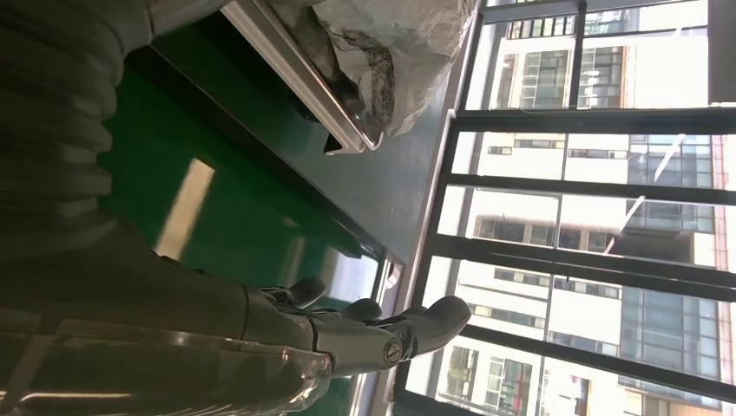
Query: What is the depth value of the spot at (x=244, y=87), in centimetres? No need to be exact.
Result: 30 cm
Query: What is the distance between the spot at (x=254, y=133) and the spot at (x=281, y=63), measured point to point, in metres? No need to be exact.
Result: 0.10 m
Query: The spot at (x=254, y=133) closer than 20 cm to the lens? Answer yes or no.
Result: No
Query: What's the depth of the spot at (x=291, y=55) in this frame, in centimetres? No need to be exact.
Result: 23 cm
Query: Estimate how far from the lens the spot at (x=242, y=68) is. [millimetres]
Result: 297 mm
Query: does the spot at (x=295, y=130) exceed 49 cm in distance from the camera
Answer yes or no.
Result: No
